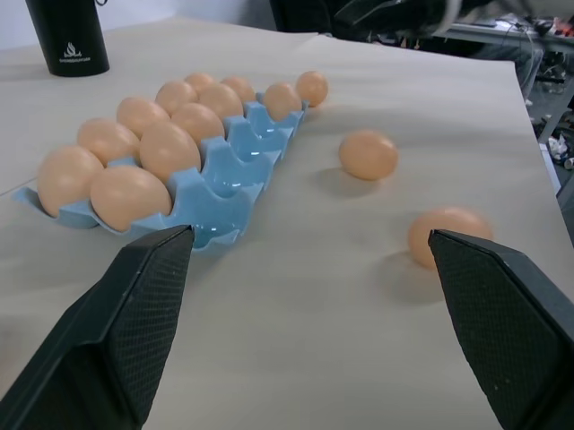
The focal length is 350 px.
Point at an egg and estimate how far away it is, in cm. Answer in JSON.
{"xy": [68, 170], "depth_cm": 20.7}
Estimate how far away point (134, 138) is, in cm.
24.7
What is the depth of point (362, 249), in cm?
22.3
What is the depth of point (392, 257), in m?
0.217
